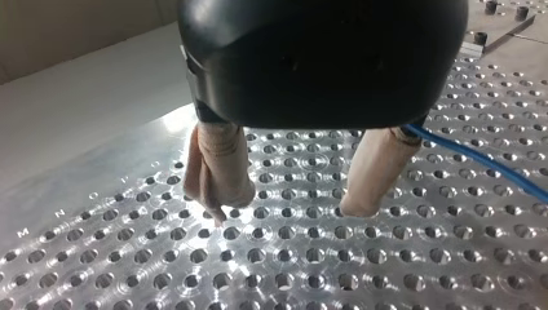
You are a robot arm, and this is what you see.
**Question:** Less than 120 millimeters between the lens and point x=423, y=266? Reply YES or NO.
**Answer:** NO

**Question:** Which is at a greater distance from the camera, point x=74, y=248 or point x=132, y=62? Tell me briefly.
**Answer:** Probably point x=132, y=62.

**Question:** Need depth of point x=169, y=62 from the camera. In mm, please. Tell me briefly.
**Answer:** Close to 2120 millimeters.

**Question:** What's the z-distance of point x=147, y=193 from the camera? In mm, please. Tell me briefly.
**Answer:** 232 millimeters.

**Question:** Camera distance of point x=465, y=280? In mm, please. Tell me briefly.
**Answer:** 170 millimeters.

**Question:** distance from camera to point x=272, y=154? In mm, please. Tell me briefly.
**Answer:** 252 millimeters.

